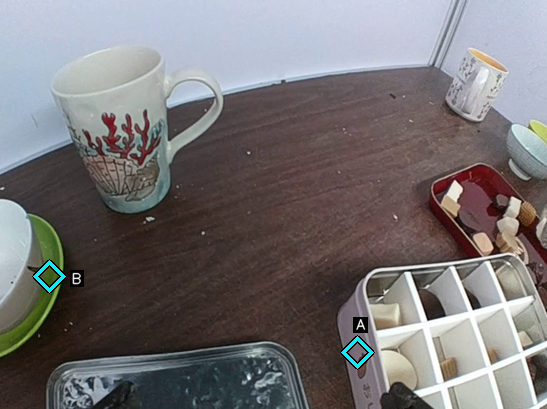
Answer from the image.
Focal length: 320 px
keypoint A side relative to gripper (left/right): Right.
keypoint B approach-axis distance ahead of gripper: 0.131 meters.
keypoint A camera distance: 0.210 meters.
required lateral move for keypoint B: Left.
